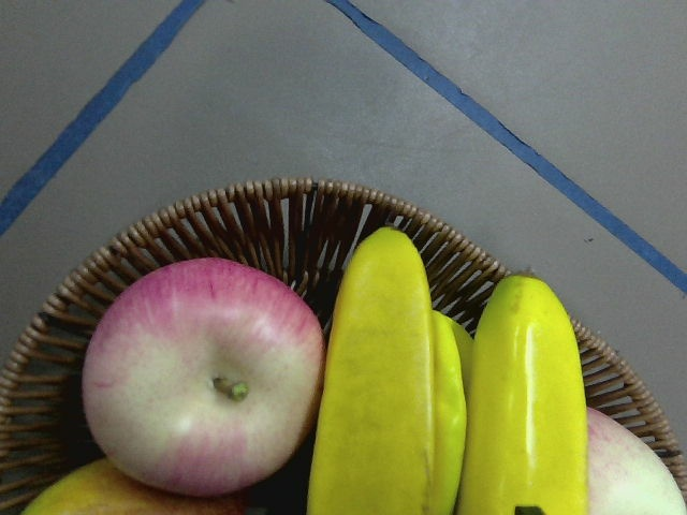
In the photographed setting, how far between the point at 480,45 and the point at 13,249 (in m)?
0.25

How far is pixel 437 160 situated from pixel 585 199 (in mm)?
90

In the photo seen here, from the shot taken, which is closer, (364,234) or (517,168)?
(364,234)

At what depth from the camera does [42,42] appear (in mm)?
224

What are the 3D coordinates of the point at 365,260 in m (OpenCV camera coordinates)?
(0.007, 0.002, 0.177)

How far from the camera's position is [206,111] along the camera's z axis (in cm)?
23.7

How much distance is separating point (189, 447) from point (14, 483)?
79mm

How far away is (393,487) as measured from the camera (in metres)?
0.14

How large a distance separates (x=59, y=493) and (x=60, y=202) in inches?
4.76

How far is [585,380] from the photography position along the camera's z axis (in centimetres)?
23.2

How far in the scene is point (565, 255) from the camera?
10.75 inches

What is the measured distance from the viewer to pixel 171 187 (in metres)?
0.23

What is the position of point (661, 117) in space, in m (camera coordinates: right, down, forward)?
(0.189, -0.082, 0.294)

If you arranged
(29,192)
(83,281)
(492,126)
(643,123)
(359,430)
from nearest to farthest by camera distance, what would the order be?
1. (359,430)
2. (83,281)
3. (29,192)
4. (492,126)
5. (643,123)

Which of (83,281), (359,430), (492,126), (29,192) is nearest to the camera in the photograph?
(359,430)

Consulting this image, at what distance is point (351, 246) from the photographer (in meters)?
0.22

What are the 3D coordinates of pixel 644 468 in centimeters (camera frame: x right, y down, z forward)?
(11.4, 8.1, 18.8)

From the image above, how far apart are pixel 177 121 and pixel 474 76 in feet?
0.52

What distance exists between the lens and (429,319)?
16.3 cm

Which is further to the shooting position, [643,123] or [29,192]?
[643,123]

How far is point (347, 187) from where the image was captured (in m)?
0.20

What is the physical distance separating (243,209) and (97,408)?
0.09 metres

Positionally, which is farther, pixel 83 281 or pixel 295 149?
pixel 295 149
